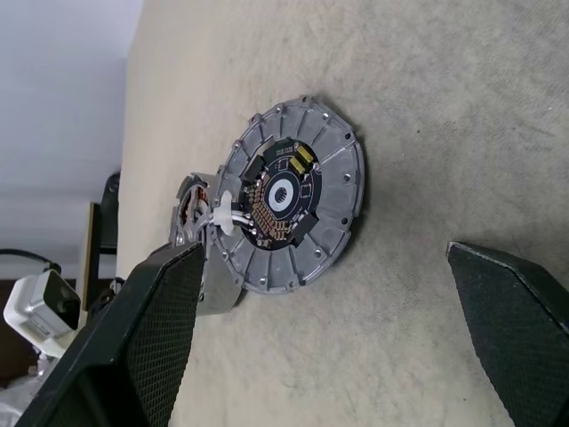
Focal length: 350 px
how far away is the surface at (268,221) from the dark circuit board at pixel (280,198)
A. 1.2 cm
B. 2.6 cm
C. 11.7 cm
D. 5.5 cm
A.

Which object has the greater depth, the surface at (380,311) or the surface at (231,217)?
A. the surface at (380,311)
B. the surface at (231,217)
B.

Who's farther from the camera here, the surface at (466,202) or the dark circuit board at pixel (280,198)?
A. the dark circuit board at pixel (280,198)
B. the surface at (466,202)
A.

Please tell me the depth of the surface at (373,300) as seen from the camera.
A. 18.7 cm
B. 12.6 cm
B.

Is the surface at (268,221) out past 7 cm from the camera?
A. No
B. Yes
B.

